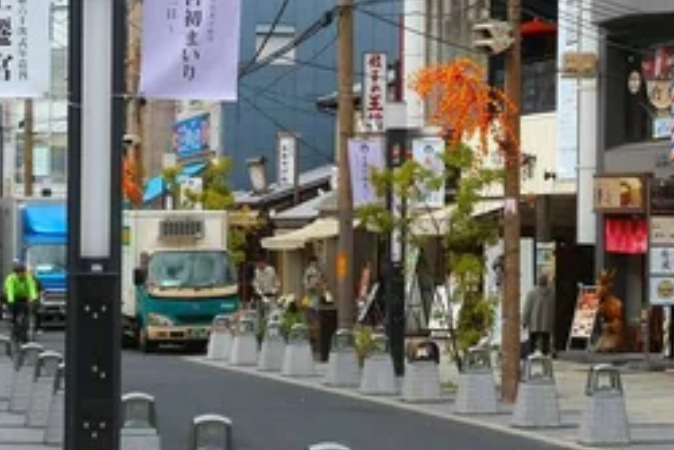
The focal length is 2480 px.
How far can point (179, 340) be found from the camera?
5407cm

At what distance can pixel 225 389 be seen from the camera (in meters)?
36.1

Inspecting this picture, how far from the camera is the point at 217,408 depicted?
103 feet

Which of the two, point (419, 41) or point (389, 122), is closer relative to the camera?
point (389, 122)

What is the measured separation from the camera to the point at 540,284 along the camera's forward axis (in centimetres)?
4117

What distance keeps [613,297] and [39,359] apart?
18856 mm

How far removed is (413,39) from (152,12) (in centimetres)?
4901

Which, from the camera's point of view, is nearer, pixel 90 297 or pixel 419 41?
pixel 90 297

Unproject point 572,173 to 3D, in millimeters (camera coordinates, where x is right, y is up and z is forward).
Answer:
(4599, 1002, 48316)

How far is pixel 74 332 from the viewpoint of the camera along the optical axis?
1331cm

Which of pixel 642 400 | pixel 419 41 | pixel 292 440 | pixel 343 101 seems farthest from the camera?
pixel 419 41

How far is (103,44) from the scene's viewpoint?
1338cm

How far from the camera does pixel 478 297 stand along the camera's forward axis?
1423 inches

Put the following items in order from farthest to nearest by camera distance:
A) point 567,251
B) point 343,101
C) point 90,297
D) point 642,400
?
point 567,251, point 343,101, point 642,400, point 90,297

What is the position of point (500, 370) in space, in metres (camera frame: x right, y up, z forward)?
(2.36, -2.11, 35.90)

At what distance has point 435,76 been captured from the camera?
43514 millimetres

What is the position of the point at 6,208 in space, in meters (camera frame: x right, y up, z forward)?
(-8.90, 0.43, 67.87)

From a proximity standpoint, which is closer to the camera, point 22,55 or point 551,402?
point 22,55

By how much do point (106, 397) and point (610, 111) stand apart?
34.6 metres

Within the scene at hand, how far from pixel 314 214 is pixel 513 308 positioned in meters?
33.0

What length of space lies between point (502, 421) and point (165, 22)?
16663 mm

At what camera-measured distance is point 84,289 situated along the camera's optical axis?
1326 cm

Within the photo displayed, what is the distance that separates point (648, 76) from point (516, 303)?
13.0 metres
